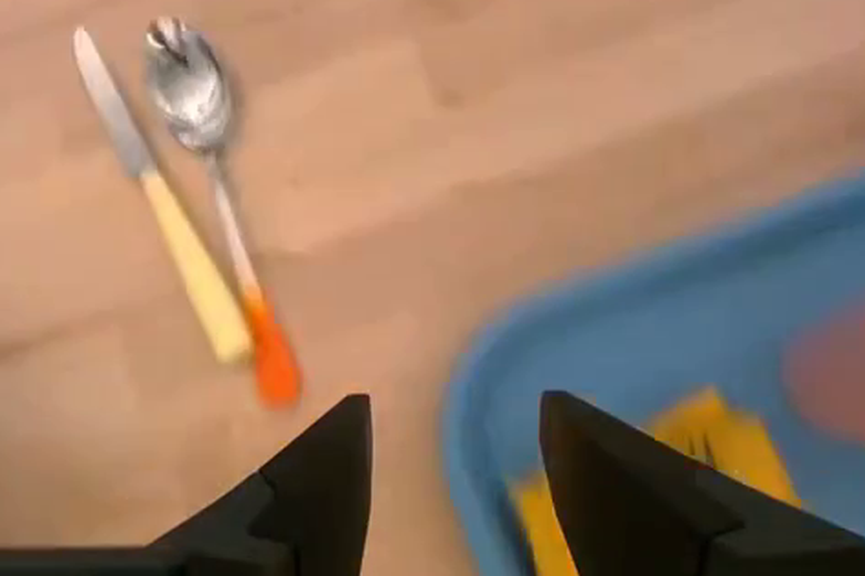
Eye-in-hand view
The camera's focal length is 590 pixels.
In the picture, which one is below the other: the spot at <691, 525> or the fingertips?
the spot at <691, 525>
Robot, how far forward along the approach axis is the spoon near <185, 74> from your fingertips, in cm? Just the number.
22.7
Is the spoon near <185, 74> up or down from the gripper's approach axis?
up
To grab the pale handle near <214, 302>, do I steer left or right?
left
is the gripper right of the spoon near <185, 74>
yes
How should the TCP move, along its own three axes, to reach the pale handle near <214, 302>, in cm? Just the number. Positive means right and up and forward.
(-9.9, -4.1, 17.6)
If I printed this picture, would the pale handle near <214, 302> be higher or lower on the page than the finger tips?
higher
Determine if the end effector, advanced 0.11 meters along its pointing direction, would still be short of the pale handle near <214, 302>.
yes
